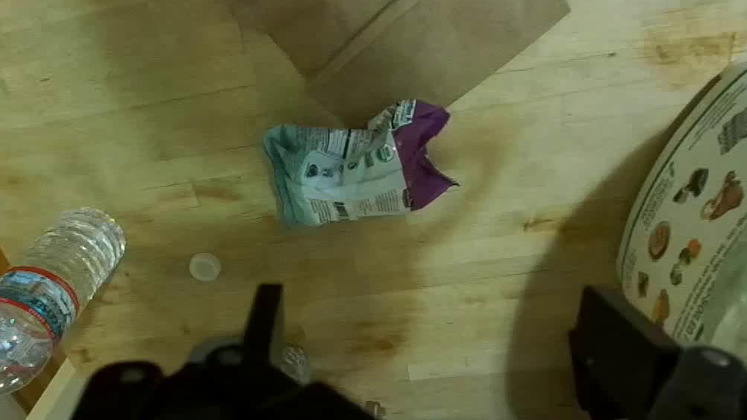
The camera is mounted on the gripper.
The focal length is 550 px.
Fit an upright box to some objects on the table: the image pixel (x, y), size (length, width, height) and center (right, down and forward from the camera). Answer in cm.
1. purple and teal snack bag: [322, 176]; [12.9, 7.3, 6.4]; [-1.1, -3.5, 40.4] cm

